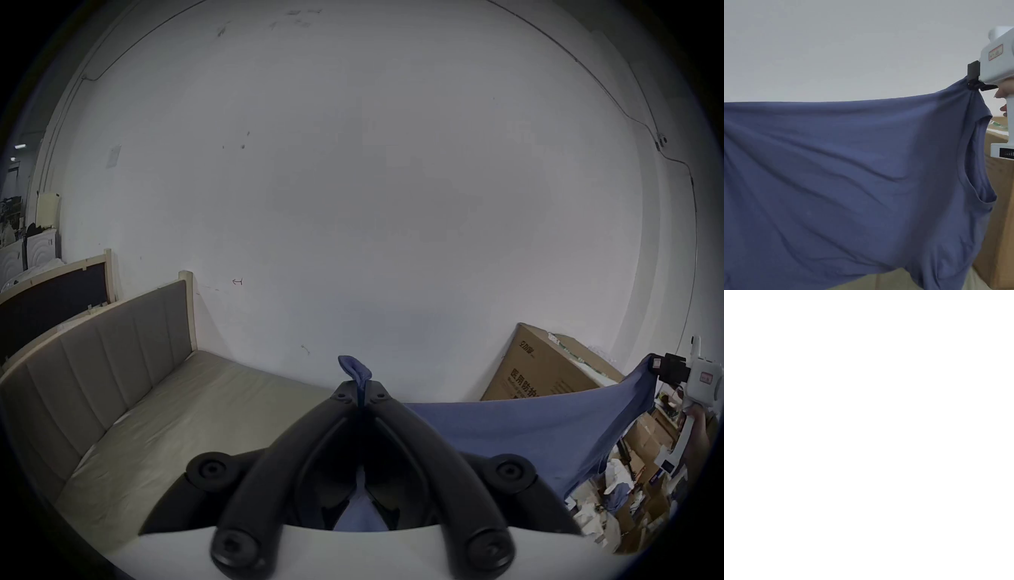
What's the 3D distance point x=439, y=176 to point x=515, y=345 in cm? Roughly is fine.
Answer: About 81 cm.
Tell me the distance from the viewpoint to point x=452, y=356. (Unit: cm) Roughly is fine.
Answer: About 86 cm.
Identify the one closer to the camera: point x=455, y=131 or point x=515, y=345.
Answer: Point x=455, y=131.
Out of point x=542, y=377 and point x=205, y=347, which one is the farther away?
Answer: Point x=205, y=347.
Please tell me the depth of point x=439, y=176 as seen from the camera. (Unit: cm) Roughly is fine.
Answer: About 67 cm.
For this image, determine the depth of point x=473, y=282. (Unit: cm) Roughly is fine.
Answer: About 77 cm.
